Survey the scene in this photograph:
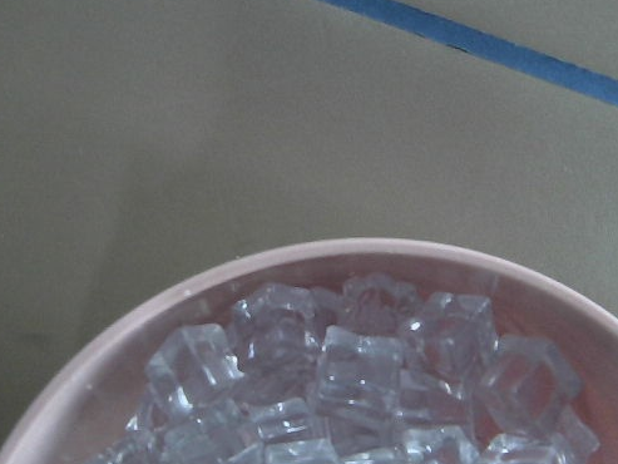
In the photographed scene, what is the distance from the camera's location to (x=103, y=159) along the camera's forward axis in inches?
9.05

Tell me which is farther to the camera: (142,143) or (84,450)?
(142,143)

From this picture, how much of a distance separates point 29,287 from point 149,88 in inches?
3.69

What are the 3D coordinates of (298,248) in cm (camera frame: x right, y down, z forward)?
(-0.2, 0.4, 13.7)

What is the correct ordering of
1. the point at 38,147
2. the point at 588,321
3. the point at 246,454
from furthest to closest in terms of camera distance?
the point at 38,147, the point at 246,454, the point at 588,321

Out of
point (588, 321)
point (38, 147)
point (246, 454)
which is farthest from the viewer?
point (38, 147)

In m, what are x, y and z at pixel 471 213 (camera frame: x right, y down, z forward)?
(0.067, -0.008, 0.240)

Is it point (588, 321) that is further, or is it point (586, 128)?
point (586, 128)

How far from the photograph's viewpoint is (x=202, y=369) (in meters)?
0.186

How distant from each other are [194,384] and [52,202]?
0.100 meters

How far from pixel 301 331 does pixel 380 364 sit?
0.026 m

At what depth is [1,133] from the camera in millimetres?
227

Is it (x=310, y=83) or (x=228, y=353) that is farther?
(x=310, y=83)

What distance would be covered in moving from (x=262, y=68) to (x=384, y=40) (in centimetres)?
5.1

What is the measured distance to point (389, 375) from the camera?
0.183m

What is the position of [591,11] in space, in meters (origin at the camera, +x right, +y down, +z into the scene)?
(0.116, -0.091, 0.240)

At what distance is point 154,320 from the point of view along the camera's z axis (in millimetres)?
145

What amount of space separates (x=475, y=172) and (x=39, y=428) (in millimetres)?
182

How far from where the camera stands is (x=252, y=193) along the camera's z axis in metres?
0.234

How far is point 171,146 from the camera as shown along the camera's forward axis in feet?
0.759

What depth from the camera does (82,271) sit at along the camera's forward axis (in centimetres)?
23.1

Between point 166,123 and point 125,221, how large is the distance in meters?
0.043

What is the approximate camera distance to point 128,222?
231 mm
